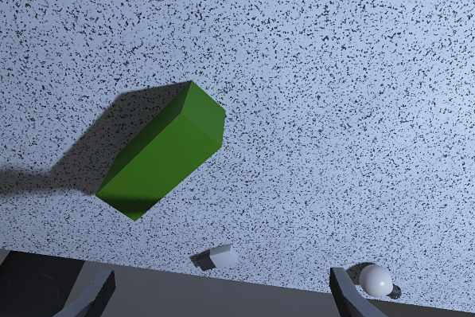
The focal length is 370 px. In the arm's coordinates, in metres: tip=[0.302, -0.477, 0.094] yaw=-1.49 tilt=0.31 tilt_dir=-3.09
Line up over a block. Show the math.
Block: pixel (164, 152)
Spot straight below the gripper: (232, 133)
Error right in the image ≈ -0.043 m
Error up in the image ≈ 0.016 m (as if seen from straight overhead; perspective puts the point's pixel below the landing spot)
Image right, in the arm's axes = (cos(yaw), sin(yaw)) = (cos(-1.49), sin(-1.49)) = (0.081, -0.997)
Image up, in the arm's axes = (-sin(yaw), cos(yaw)) = (0.997, 0.081)
Move = error right × image right + error up × image up = -0.043 × (0.081, -0.997) + 0.016 × (0.997, 0.081) = (0.012, 0.044) m
New position = tip + move = (0.302, -0.477) + (0.012, 0.044) = (0.314, -0.433) m
Length of the move = √(0.012² + 0.044²) = 0.046 m
Lined up already (within 0.02 m)? 0.046 ≥ 0.02, so no
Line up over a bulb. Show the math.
Bulb: pixel (378, 282)
Spot straight below the gripper: (232, 133)
Error right in the image ≈ 0.137 m
Error up in the image ≈ -0.150 m
Image right, in the arm's axes = (cos(yaw), sin(yaw)) = (cos(-1.49), sin(-1.49)) = (0.081, -0.997)
Image up, in the arm's axes = (-sin(yaw), cos(yaw)) = (0.997, 0.081)
Move = error right × image right + error up × image up = 0.137 × (0.081, -0.997) + (-0.150) × (0.997, 0.081) = (-0.138, -0.149) m
New position = tip + move = (0.302, -0.477) + (-0.138, -0.149) = (0.164, -0.626) m
Length of the move = √((-0.138)² + (-0.149)²) = 0.203 m
Lined up already (within 0.02 m)? 0.203 ≥ 0.02, so no
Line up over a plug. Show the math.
Plug: pixel (217, 258)
Spot straight below the gripper: (232, 133)
Error right in the image ≈ -0.017 m
Error up in the image ≈ -0.133 m
Image right, in the arm's axes = (cos(yaw), sin(yaw)) = (cos(-1.49), sin(-1.49)) = (0.081, -0.997)
Image up, in the arm's axes = (-sin(yaw), cos(yaw)) = (0.997, 0.081)
Move = error right × image right + error up × image up = -0.017 × (0.081, -0.997) + (-0.133) × (0.997, 0.081) = (-0.134, 0.006) m
New position = tip + move = (0.302, -0.477) + (-0.134, 0.006) = (0.168, -0.471) m
Length of the move = √((-0.134)² + 0.006²) = 0.134 m
Lined up already (within 0.02 m)? 0.134 ≥ 0.02, so no
